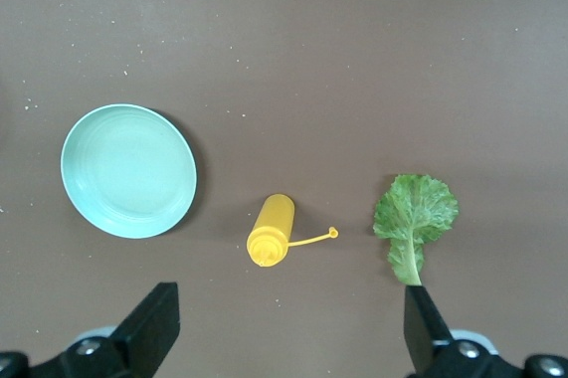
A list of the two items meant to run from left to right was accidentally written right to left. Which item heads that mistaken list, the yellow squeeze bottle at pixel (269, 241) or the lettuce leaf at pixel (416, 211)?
The lettuce leaf
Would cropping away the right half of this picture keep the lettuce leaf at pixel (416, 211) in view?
No
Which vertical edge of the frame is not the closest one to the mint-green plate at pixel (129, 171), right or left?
Right
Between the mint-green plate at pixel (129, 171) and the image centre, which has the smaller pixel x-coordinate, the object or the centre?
The object
